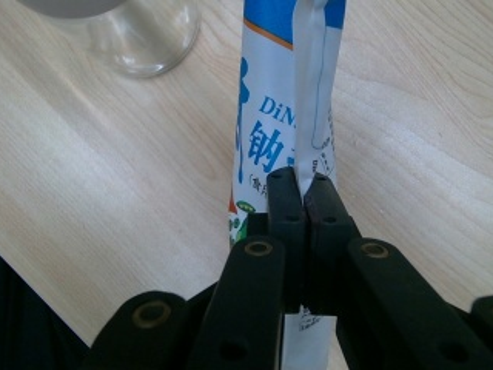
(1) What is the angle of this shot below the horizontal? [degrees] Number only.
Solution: 85
